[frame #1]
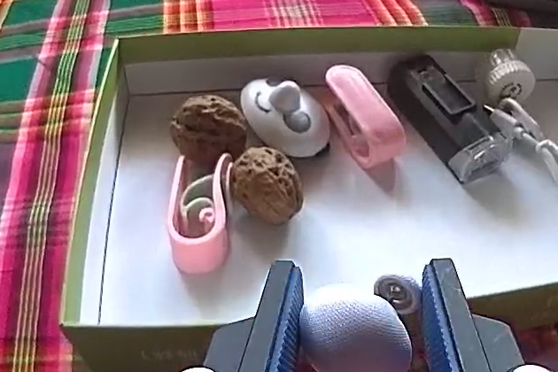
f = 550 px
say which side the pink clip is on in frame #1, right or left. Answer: right
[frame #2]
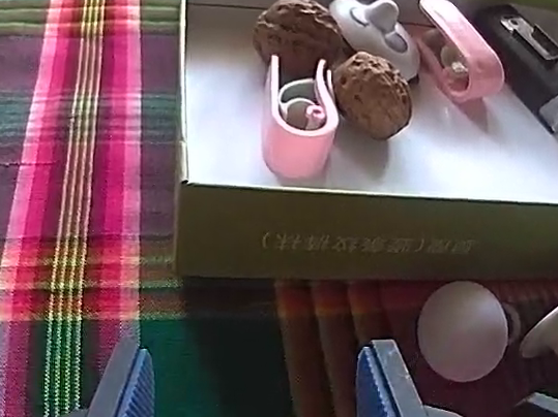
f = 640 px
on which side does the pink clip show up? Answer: right
